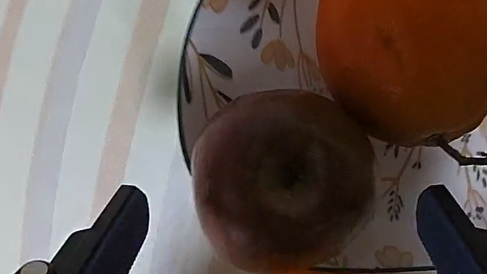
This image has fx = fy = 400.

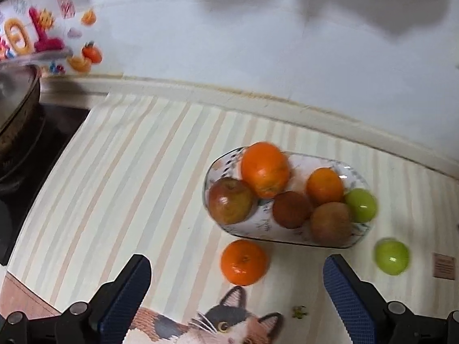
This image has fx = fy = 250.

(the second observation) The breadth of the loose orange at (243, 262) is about 6.5 cm.
